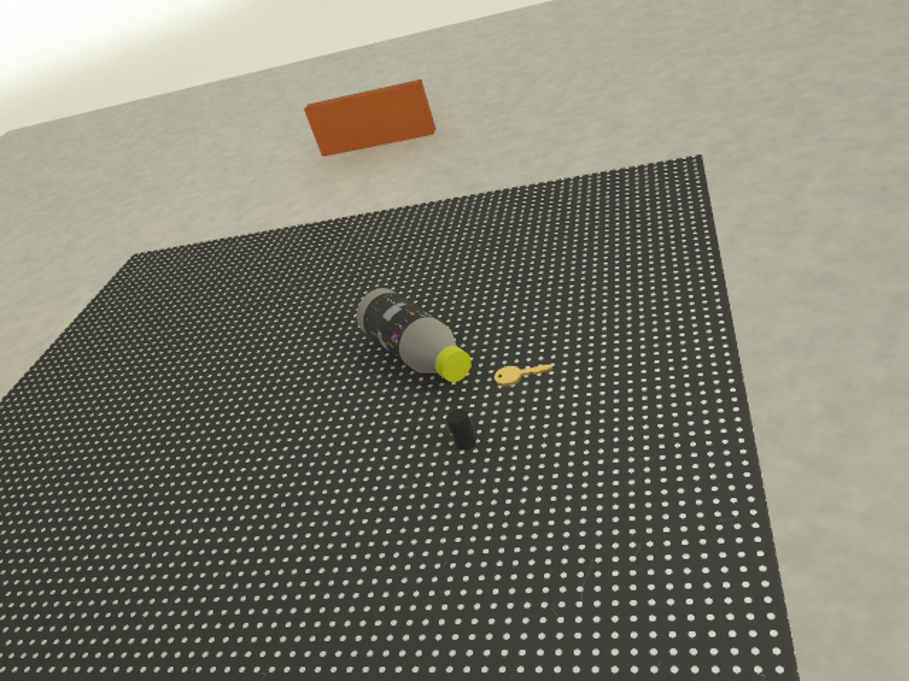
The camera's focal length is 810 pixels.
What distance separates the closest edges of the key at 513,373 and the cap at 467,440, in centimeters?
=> 6.4
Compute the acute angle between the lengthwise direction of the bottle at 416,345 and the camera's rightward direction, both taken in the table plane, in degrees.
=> 56
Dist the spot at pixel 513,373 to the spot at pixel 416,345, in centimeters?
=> 9.1
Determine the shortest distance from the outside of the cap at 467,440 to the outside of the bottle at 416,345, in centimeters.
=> 5.8
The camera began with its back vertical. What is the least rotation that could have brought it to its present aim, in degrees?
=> 34
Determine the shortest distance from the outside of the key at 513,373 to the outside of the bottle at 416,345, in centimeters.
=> 2.3
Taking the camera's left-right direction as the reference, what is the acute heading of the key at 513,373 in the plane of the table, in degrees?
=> 8
